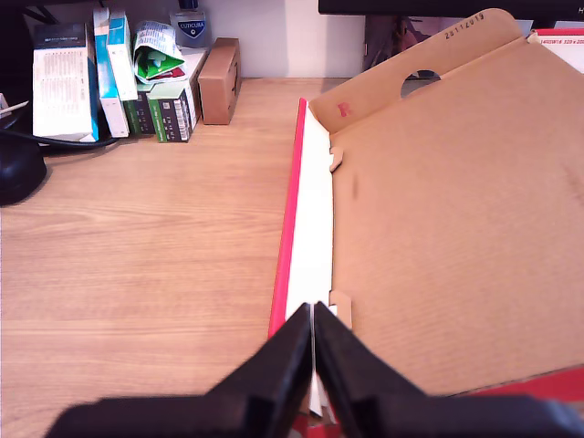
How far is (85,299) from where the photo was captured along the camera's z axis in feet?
0.899

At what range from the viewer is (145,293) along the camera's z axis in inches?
10.96

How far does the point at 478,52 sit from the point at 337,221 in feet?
0.758

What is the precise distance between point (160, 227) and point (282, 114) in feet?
0.771

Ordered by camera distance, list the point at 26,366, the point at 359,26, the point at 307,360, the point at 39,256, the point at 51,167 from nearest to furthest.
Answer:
the point at 307,360 < the point at 26,366 < the point at 39,256 < the point at 51,167 < the point at 359,26

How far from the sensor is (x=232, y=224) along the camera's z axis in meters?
0.335

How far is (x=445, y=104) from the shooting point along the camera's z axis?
0.358 meters

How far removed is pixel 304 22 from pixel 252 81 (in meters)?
0.104

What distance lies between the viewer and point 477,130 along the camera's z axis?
11.91 inches

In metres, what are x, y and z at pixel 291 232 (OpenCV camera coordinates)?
(-0.007, 0.003, 0.265)

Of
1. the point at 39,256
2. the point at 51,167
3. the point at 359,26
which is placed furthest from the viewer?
the point at 359,26

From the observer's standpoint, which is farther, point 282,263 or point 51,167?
point 51,167

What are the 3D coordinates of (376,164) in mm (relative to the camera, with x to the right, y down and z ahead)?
(63, -53, 349)

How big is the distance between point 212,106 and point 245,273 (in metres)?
0.245

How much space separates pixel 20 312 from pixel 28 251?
0.203 feet

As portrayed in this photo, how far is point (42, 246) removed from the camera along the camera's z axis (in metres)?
0.314

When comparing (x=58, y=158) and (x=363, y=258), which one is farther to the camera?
(x=58, y=158)

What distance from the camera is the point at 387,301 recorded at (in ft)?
0.753

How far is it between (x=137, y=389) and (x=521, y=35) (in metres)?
0.422

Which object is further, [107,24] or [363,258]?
[107,24]

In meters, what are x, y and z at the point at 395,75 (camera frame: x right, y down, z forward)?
(0.098, -0.160, 0.436)

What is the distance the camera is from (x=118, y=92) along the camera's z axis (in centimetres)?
40.0

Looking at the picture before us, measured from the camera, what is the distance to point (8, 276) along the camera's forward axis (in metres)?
0.290
